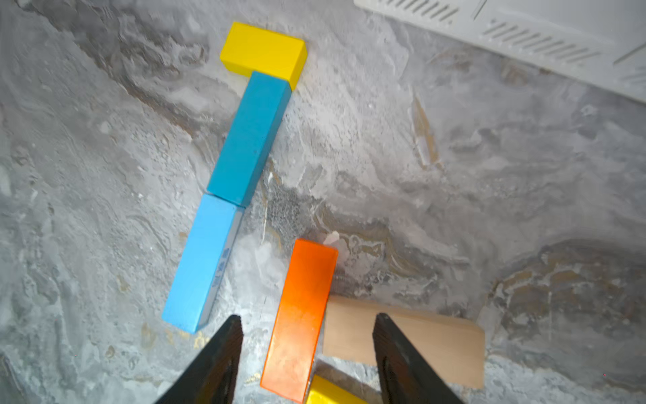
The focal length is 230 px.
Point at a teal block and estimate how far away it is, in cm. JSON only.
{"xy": [267, 93], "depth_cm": 16.6}
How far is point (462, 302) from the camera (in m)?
0.144
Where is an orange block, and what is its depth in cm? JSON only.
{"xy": [308, 282], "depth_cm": 14.1}
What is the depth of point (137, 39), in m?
0.211
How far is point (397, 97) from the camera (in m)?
0.167
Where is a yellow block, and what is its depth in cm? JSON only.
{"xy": [263, 51], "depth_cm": 17.2}
